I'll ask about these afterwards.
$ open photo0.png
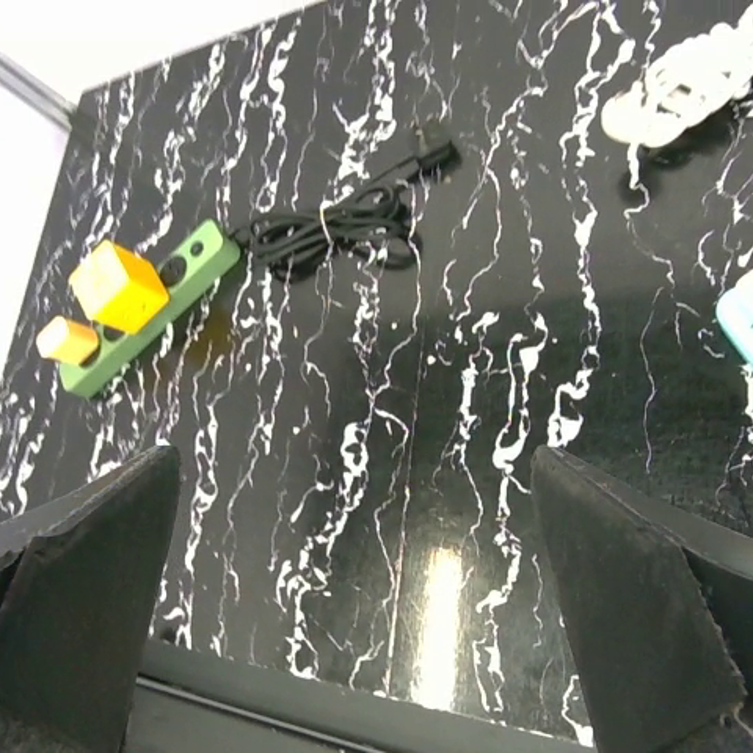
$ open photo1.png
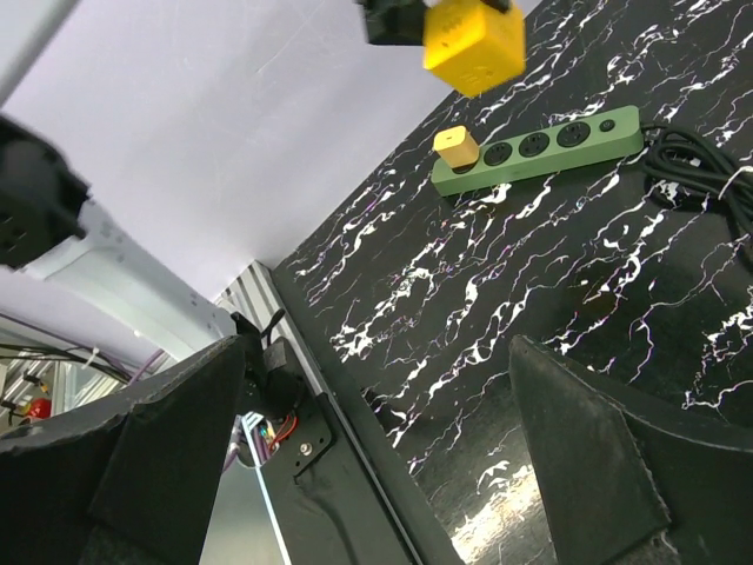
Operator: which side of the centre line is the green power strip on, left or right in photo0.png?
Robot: Left
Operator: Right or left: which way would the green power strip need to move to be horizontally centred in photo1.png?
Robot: Left
